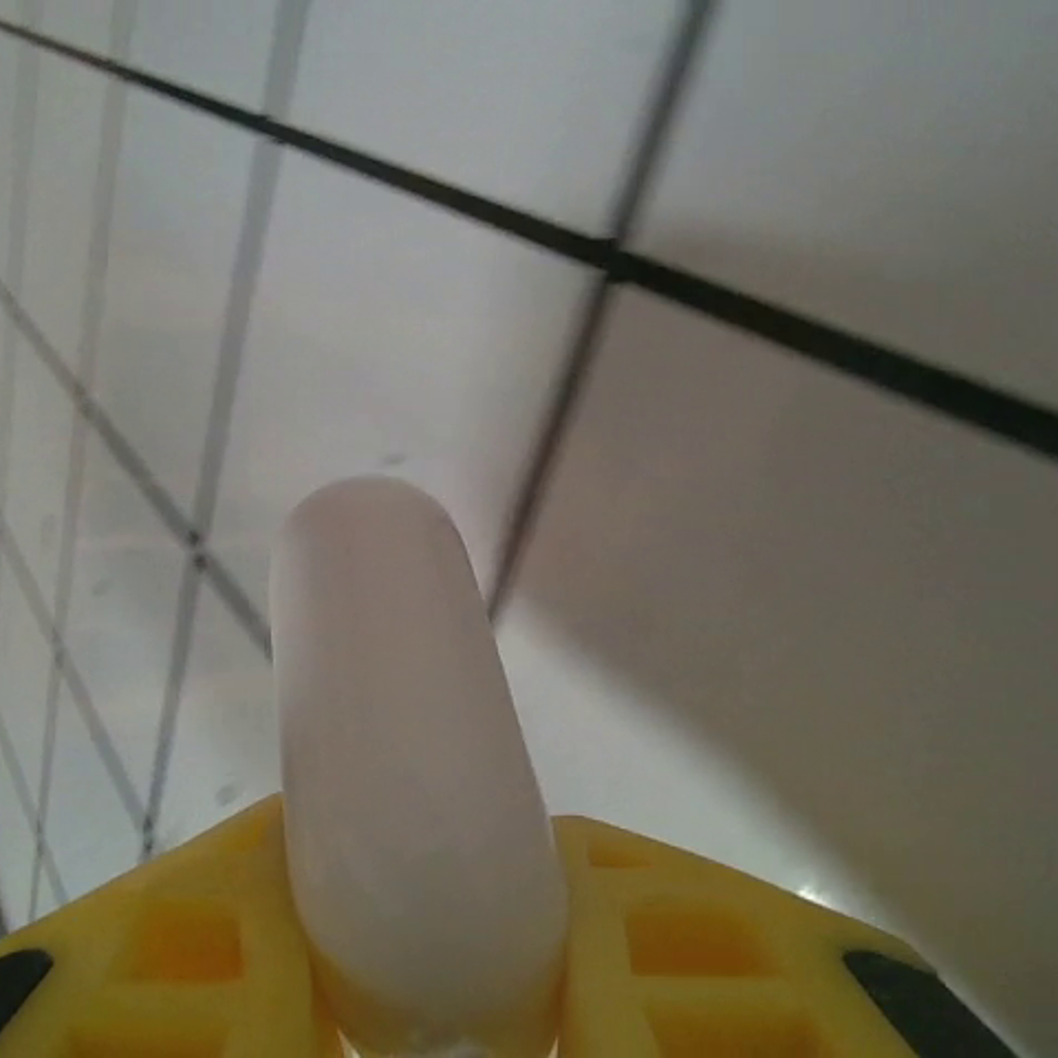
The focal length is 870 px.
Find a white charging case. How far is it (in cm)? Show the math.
Pixel: (415, 772)
Opposite edges: (282, 807), (524, 749)
Apparent size = √((524 - 282)² + (807 - 749)²) = 249 px
Actual size ≈ 2.1 cm
Depth = focal length × actual size / apparent size = 870 × 2.1 / 249 = 7.3 cm
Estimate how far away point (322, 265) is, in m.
0.17
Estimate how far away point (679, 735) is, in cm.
10.8
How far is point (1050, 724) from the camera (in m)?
0.08
